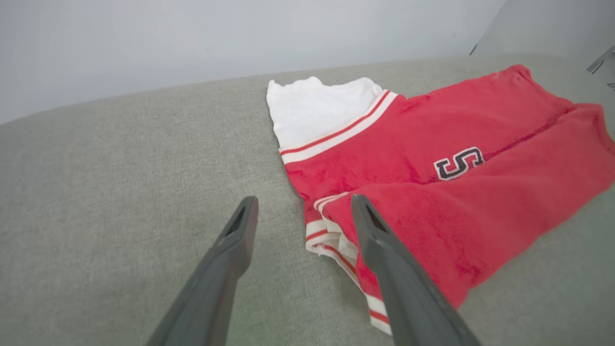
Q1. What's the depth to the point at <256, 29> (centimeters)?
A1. About 39.9 cm

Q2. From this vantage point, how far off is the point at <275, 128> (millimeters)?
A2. About 296 mm

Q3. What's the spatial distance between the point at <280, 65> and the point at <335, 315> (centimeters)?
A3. About 42.7 cm

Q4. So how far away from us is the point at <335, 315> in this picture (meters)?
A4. About 0.178 m

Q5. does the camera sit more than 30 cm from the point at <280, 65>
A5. Yes

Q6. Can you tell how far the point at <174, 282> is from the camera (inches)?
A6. About 7.2 in

